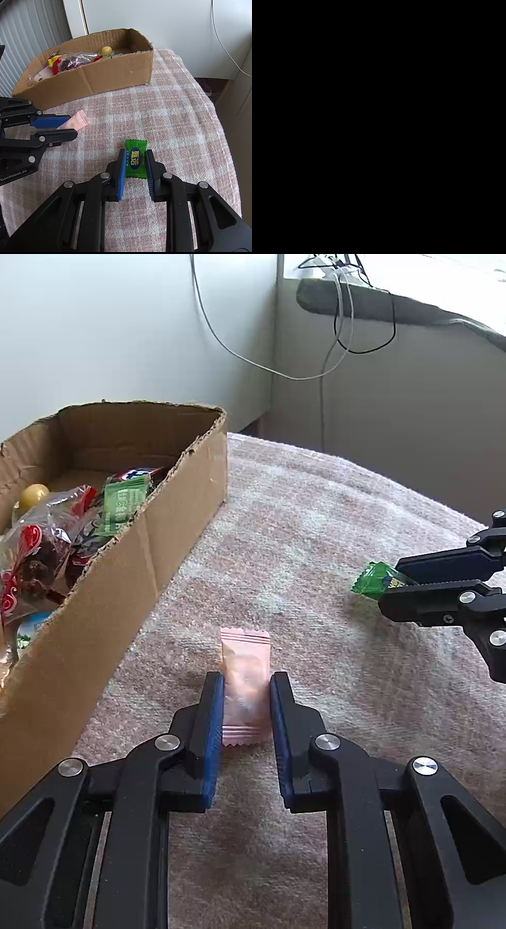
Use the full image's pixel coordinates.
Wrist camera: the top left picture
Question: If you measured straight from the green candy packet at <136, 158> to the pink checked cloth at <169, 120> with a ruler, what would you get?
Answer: 7.0 centimeters

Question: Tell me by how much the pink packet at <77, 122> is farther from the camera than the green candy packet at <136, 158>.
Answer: 3.3 centimeters

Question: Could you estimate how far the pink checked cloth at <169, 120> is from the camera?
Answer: 15.2 centimeters

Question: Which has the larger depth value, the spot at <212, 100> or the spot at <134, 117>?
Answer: the spot at <212, 100>

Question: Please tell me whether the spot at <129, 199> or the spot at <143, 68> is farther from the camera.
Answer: the spot at <143, 68>

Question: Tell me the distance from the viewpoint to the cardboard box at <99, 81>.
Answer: 16.2 centimeters

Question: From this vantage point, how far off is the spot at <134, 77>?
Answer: 17.0 centimeters

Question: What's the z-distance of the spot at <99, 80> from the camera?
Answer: 15.9 centimeters

